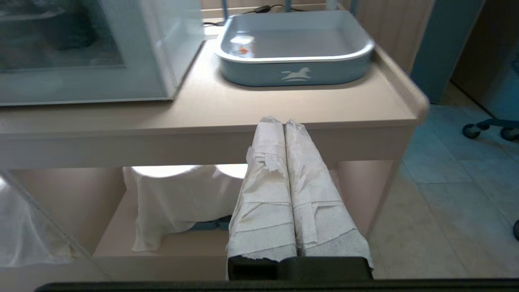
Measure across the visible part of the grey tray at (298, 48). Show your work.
Actual size ≈ 32.7 cm
Edges: (215, 52), (374, 45)
Apparent size = √((374 − 215)² + (52 − 45)²) = 159 px
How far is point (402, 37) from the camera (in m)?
1.014
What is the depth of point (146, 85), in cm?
48.5
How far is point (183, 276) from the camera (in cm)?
87.0
